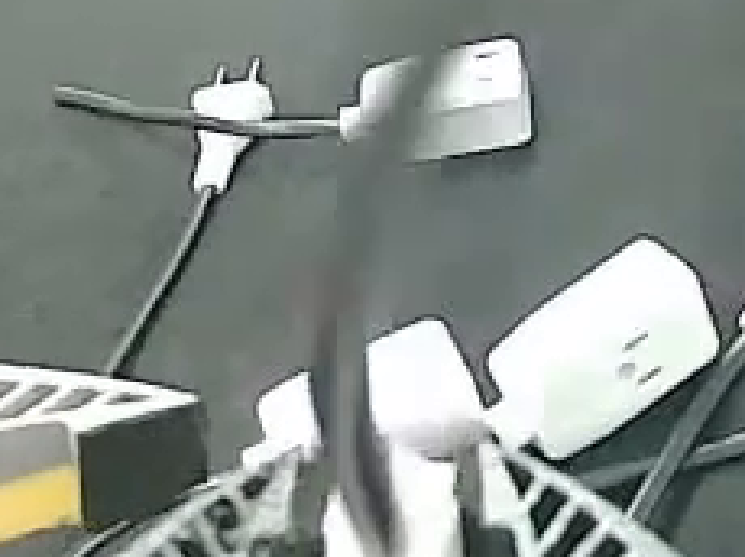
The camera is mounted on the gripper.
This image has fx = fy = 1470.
Query: To pick up the white plug seen at (626, 335), how wide is it across? Use centimetres. Answer in a sentence.
Result: It's about 3.3 centimetres across.
Query: What's the distance to the white plug seen at (626, 335) from the camera position? Use centimetres. Tell me briefly.
Result: Maybe 32.0 centimetres.
Query: Along whichever side is longest, how long is the white plug seen at (626, 335)? Use centimetres. Tell me briefly.
Result: Best guess, 5.4 centimetres.
